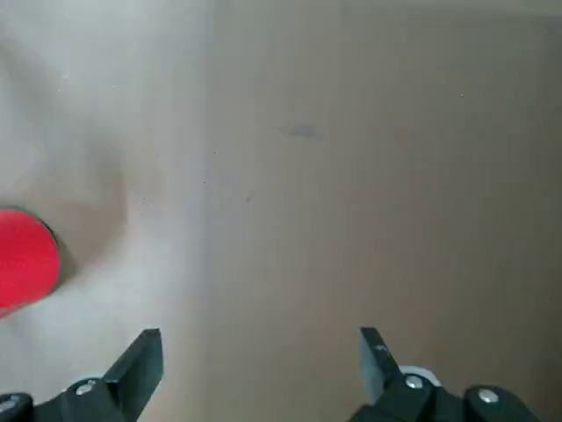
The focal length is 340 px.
Find the depth of the spot at pixel (44, 395).
Around 67.3 centimeters

Find the depth of the spot at pixel (32, 105).
Around 60.0 centimeters

Given the trash can @ (24, 257) and the spot at pixel (62, 257), return the one closer to the camera.
The trash can @ (24, 257)

Is the spot at pixel (356, 359) at less than 50 centimeters from the camera? (yes/no)
No

Let me know the depth of the spot at pixel (226, 357).
Around 65.3 centimeters

